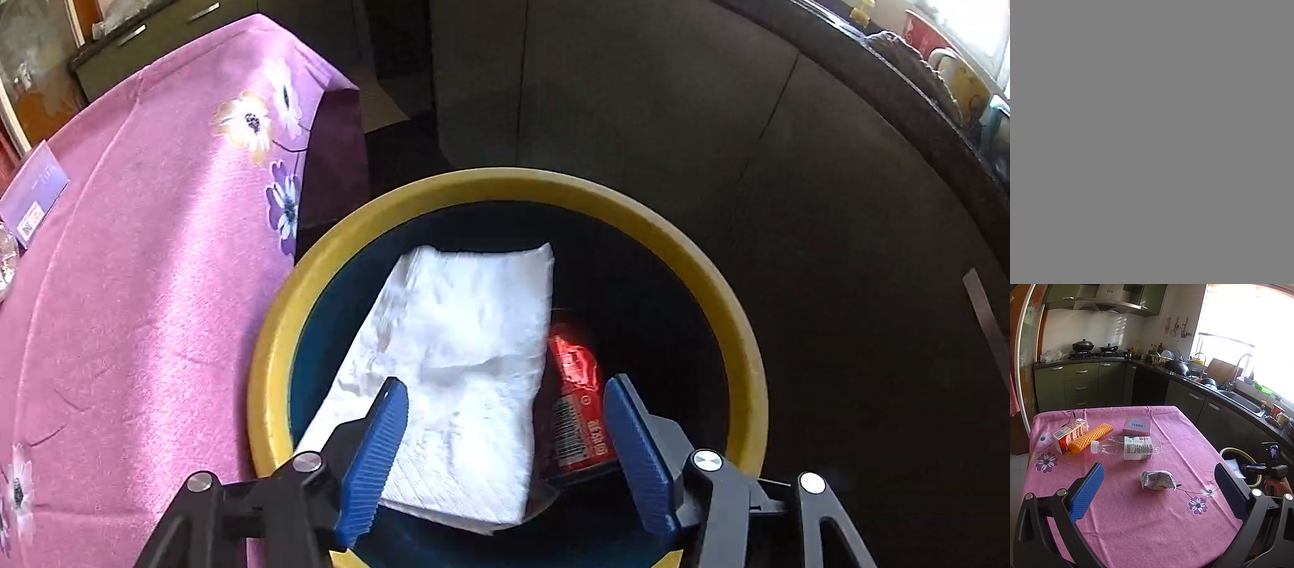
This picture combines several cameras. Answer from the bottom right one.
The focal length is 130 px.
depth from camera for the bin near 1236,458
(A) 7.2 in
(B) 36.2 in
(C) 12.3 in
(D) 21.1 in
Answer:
D
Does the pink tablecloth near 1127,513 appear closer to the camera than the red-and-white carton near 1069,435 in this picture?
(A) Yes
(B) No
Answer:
A
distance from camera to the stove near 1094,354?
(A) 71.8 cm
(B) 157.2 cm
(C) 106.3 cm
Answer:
B
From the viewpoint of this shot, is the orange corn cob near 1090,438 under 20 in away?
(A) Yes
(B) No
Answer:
A
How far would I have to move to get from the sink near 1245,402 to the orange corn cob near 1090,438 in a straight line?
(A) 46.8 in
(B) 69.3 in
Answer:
A
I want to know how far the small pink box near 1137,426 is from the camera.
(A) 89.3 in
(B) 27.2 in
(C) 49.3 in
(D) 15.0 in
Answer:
D
